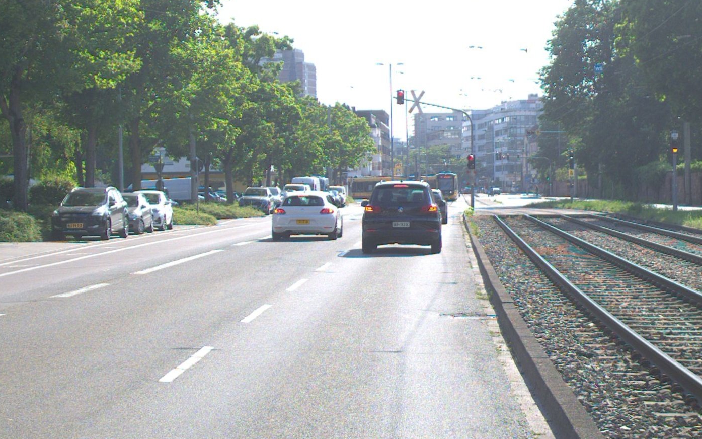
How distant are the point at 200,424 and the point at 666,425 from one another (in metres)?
3.00

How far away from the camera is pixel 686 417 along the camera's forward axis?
11544 mm

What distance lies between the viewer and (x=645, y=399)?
1217 cm

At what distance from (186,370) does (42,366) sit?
1234mm

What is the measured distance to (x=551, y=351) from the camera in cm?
1507

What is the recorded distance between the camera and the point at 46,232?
53.6m

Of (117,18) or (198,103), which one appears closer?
(117,18)

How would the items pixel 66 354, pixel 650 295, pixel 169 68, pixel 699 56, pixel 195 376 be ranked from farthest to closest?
pixel 699 56, pixel 169 68, pixel 650 295, pixel 66 354, pixel 195 376

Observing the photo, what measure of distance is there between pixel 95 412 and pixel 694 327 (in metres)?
8.94

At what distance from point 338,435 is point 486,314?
10.8 m

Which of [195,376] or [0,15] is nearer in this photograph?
[195,376]

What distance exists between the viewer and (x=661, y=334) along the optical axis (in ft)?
59.6

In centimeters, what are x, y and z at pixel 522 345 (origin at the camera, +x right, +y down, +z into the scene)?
(173, 126, 1740)

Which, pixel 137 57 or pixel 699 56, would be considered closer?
pixel 137 57

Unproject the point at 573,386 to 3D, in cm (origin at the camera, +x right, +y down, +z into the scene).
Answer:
(161, 120, 1245)

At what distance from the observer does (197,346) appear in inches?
653

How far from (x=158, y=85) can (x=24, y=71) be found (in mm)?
12472

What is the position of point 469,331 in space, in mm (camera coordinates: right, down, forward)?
(1284, 1207, 18687)

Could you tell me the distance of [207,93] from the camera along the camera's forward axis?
254 feet

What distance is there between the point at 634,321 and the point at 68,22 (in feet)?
125

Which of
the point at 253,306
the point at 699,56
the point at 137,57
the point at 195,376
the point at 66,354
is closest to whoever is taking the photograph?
the point at 195,376

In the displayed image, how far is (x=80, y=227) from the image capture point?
182 feet

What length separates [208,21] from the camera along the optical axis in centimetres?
6933
